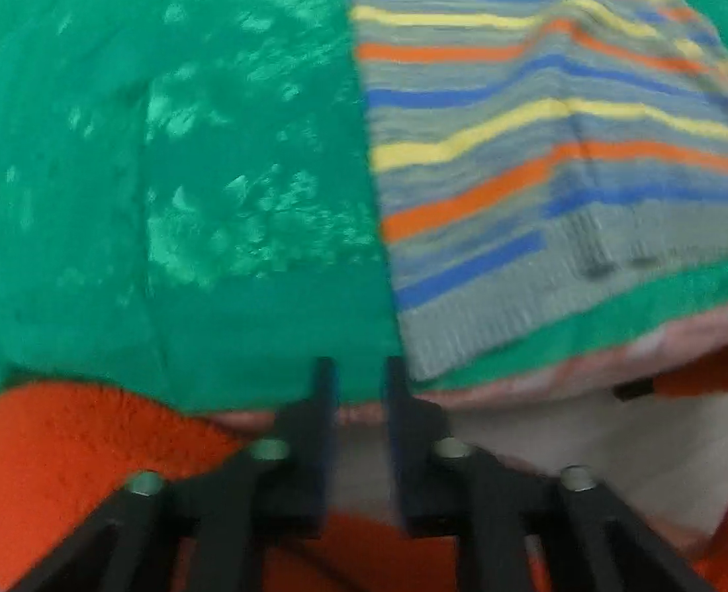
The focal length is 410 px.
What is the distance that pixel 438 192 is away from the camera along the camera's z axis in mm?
157

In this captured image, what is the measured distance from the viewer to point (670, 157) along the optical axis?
0.172 m

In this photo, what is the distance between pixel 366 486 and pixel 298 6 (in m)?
0.643

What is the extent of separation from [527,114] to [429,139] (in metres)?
0.054

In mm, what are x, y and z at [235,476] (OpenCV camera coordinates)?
(-25, 36, 72)

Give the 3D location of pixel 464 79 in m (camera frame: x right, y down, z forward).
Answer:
(0.047, -0.098, 0.165)

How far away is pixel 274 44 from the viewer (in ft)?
0.545

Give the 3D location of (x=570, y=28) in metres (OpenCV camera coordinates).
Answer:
(0.126, -0.157, 0.183)

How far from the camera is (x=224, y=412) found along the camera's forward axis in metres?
0.141

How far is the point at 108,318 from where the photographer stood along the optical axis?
0.445ft

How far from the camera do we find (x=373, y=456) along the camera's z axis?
63.0 centimetres

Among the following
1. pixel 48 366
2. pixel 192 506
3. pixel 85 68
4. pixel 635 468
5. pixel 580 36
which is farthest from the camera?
pixel 635 468

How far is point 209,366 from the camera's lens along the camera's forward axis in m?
0.139

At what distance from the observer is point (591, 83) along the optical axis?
17.5cm

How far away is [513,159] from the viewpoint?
0.162 metres

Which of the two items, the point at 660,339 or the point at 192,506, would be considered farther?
the point at 660,339

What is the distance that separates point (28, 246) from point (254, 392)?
0.402 ft

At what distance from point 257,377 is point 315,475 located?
0.229ft

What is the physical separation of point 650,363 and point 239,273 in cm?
23.0

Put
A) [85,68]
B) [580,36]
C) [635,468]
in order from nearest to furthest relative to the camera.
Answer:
[85,68] → [580,36] → [635,468]

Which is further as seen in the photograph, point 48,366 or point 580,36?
point 580,36

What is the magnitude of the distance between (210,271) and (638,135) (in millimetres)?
220
